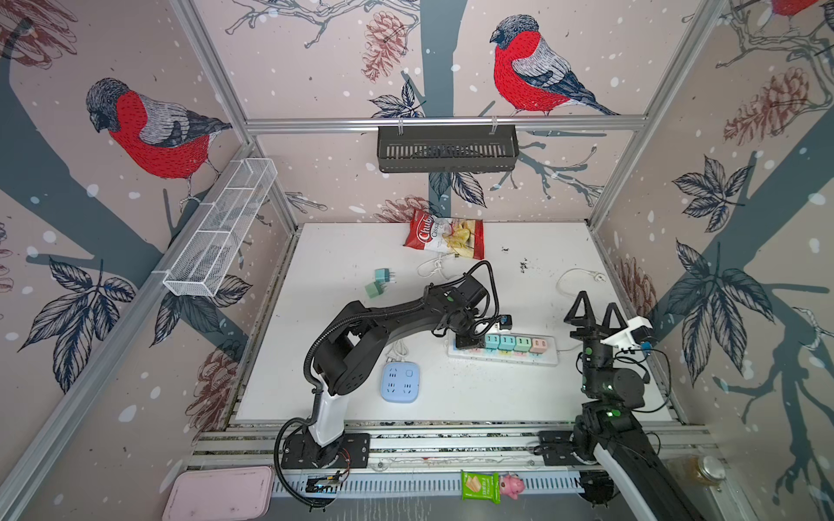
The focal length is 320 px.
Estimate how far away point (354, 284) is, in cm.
107.2
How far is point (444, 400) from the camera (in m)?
0.827
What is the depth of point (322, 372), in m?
0.539
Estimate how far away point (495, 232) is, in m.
1.209
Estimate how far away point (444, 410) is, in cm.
82.7
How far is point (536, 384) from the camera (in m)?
0.855
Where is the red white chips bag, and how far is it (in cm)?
(465, 238), 115.3 cm
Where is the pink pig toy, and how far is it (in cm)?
(511, 485), 68.2 cm
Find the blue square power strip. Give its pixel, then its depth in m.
(400, 383), 0.826 m
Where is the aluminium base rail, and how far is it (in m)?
(404, 465), 0.733 m
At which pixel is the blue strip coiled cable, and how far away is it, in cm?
(393, 355), 88.8 cm
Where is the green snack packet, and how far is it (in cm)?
(474, 486), 69.0 cm
